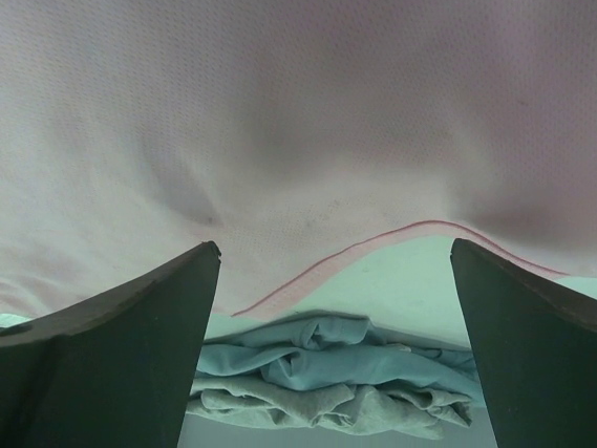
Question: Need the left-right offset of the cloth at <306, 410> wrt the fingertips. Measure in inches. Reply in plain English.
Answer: To line the gripper up with the cloth at <306, 410>, it needs to move 0.7 in left.

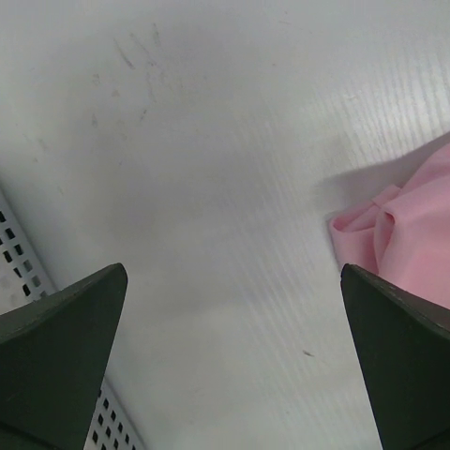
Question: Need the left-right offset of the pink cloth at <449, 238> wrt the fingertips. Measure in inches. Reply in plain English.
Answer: To line the gripper up with the pink cloth at <449, 238>, it needs to move 4.4 in right.

